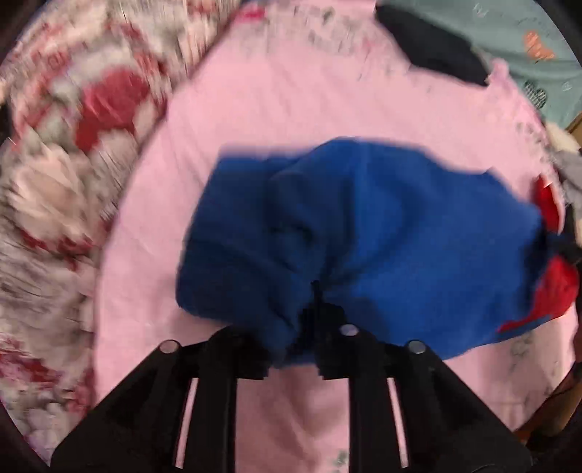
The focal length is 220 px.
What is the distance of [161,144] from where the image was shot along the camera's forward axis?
160mm

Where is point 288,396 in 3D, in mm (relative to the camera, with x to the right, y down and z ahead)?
(-1, 101, 110)

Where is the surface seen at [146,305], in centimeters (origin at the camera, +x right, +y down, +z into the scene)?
(-9.7, 4.9, 12.2)

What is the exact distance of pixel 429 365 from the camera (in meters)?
0.056

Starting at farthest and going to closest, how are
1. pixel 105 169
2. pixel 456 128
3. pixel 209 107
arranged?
pixel 456 128 > pixel 209 107 > pixel 105 169

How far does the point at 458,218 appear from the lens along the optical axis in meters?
0.139

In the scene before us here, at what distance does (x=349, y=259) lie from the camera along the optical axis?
0.412 ft

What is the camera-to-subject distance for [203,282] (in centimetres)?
12.2

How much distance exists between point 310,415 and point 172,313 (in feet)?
0.360

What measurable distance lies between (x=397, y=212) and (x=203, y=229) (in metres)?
0.124

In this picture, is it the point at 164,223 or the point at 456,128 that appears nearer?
the point at 164,223

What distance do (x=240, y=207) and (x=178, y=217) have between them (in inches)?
2.02

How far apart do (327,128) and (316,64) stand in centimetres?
10.8

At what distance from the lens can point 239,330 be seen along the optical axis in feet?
0.279

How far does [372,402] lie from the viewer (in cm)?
4.6

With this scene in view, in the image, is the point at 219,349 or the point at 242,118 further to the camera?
the point at 242,118

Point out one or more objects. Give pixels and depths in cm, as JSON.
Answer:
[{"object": "blue pants", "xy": [364, 233], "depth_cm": 12.9}, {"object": "pink sheet", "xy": [291, 91], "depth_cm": 19.3}]

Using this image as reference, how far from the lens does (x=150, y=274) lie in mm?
131
